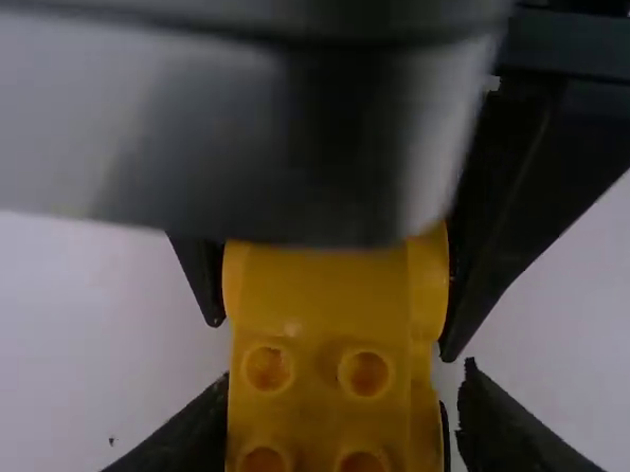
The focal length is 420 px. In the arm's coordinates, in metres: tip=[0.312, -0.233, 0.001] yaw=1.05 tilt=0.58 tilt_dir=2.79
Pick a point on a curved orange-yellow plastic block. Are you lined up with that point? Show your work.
Curved orange-yellow plastic block: at (335, 411)
Where the gripper would land: (350, 391)
Gap right in the picture ≈ 0.000 m
Gap up in the picture ≈ 0.002 m
Picture right, in the arm's axes = (cos(yaw), sin(yaw)) = (cos(1.05), sin(1.05)) = (0.498, 0.867)
Picture up, in the arm's axes = (-sin(yaw), cos(yaw)) = (-0.867, 0.498)
Move = gap right × picture right + gap up × picture up = 0.000 × (0.498, 0.867) + 0.002 × (-0.867, 0.498) = (-0.002, 0.001) m
Target = tip + move = (0.312, -0.233) + (-0.002, 0.001) = (0.310, -0.232) m
Length of the move = √((-0.002)² + 0.001²) = 0.002 m
Lined up (within 0.02 m)? 0.002 < 0.02, so yes
